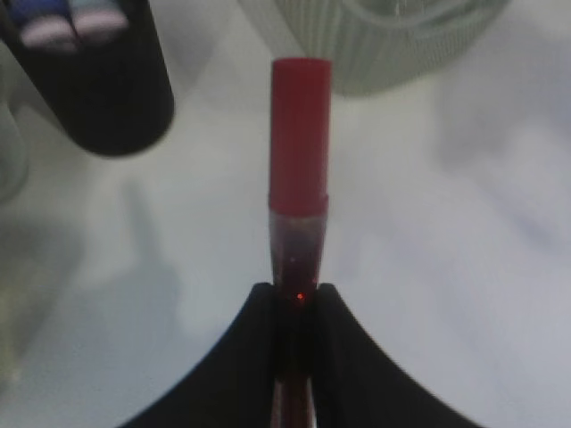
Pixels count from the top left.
**Which is more close to camera, pixel (420, 197) or pixel (216, 359)? Tell me briefly.**
Looking at pixel (420, 197) and pixel (216, 359), what sits nearer the lens is pixel (216, 359).

**depth from camera for pixel (114, 189)
Use millimeters. Tell me briefly.**
Pixel (114, 189) lies at roughly 305 mm from the camera.

**Estimate depth: pixel (504, 54). Use millimeters. Tell me briefly.**
The distance from the camera to pixel (504, 54) is 385 mm.

**I need to know which is nearer the camera, pixel (27, 104) or pixel (268, 16). Tell me briefly.**
Depth-wise, of pixel (27, 104) and pixel (268, 16), the nearer is pixel (27, 104).

